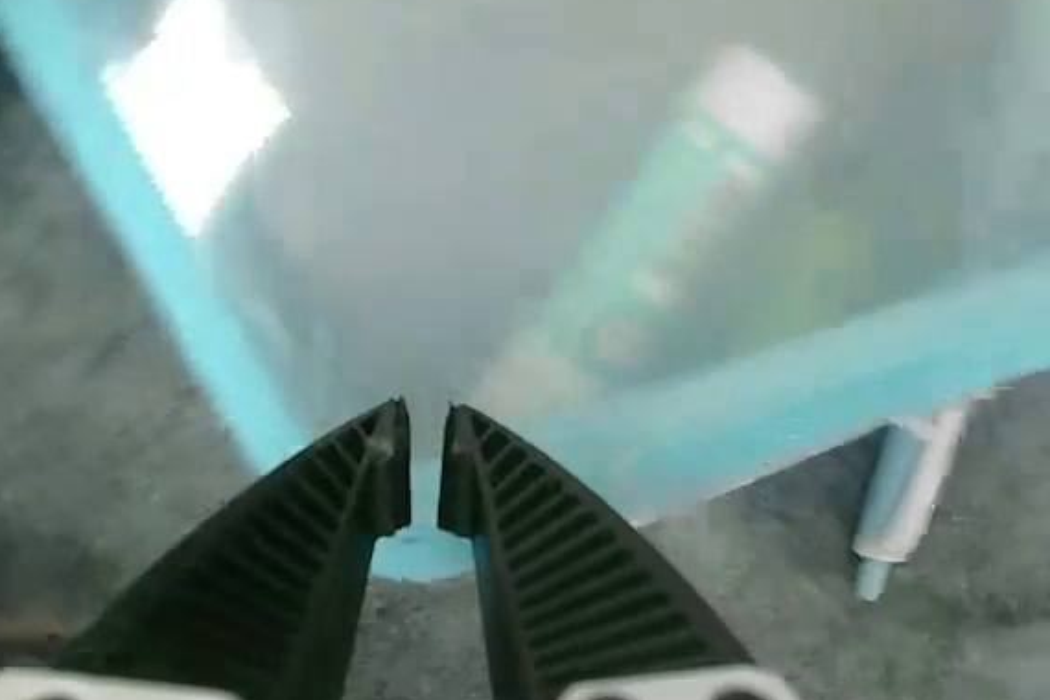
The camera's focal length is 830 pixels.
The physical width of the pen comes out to 1.4 cm.
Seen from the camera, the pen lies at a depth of 17.7 cm.
